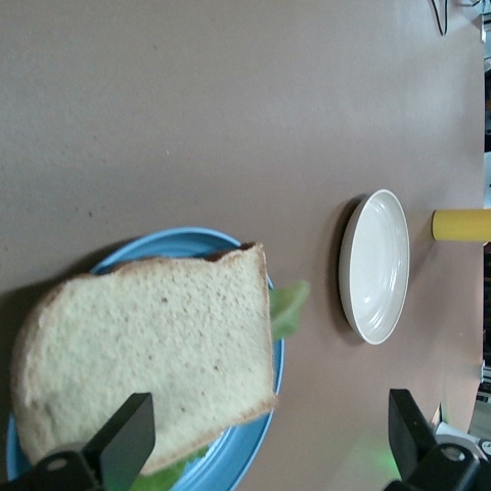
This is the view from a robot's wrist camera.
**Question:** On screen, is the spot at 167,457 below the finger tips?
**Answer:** Yes.

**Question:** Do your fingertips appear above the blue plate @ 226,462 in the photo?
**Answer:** Yes.

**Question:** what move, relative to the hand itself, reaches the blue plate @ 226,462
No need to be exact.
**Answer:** Left 4 cm, down 11 cm, forward 12 cm.

